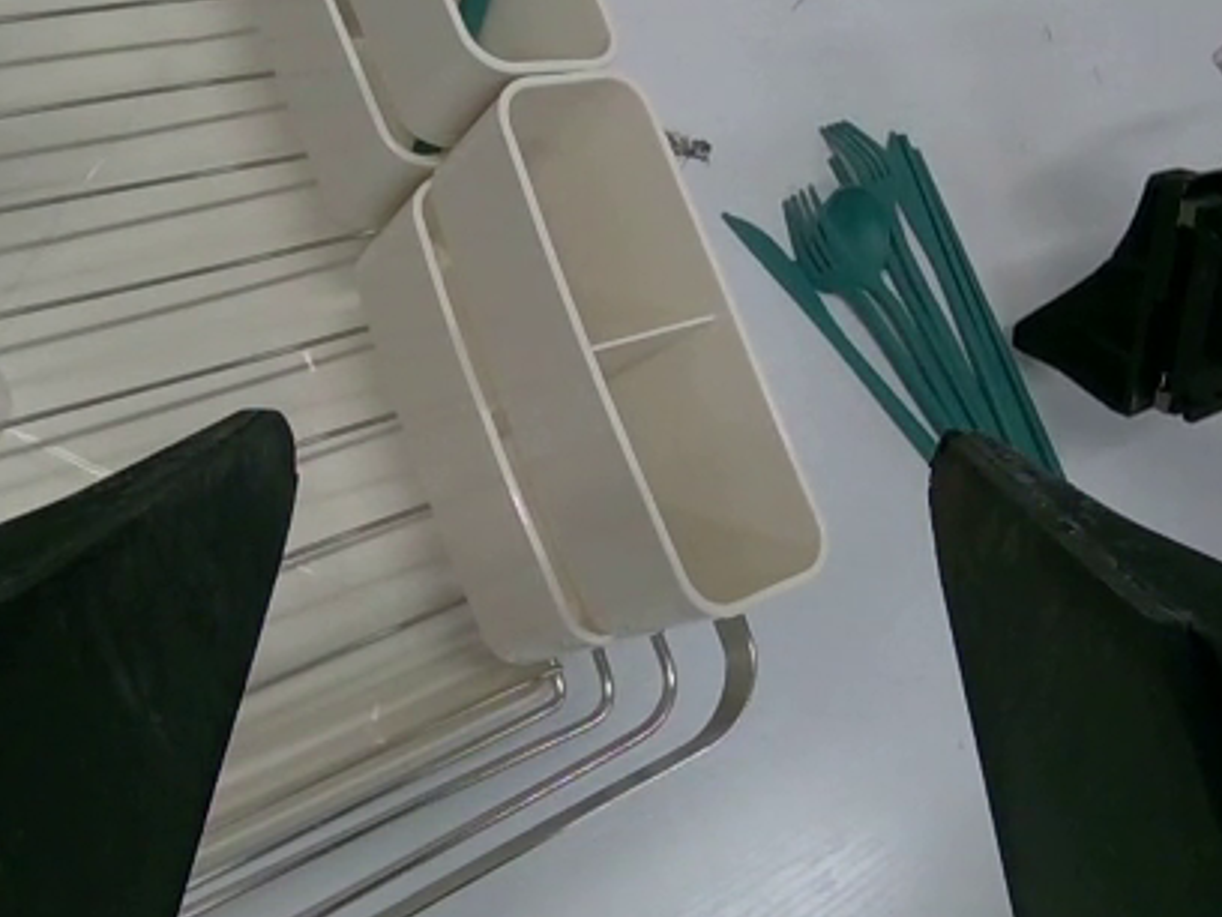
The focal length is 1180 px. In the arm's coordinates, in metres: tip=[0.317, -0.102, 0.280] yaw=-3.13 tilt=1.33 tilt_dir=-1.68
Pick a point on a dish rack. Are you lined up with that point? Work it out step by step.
Dish rack: pixel (16, 91)
Where the gripper would land if it went straight down: (266, 672)
Gap right in the picture ≈ -0.107 m
Gap up in the picture ≈ 0.171 m
Picture right, in the arm's axes = (cos(yaw), sin(yaw)) = (cos(-3.13), sin(-3.13)) = (-1.000, -0.012)
Picture up, in the arm's axes = (-sin(yaw), cos(yaw)) = (0.012, -1.000)
Move = gap right × picture right + gap up × picture up = -0.107 × (-1.000, -0.012) + 0.171 × (0.012, -1.000) = (0.109, -0.170) m
Target = tip + move = (0.317, -0.102) + (0.109, -0.170) = (0.426, -0.272) m
Distance to move = √(0.109² + (-0.170)²) = 0.202 m
Lined up (within 0.02 m)? 0.202 ≥ 0.02, so no
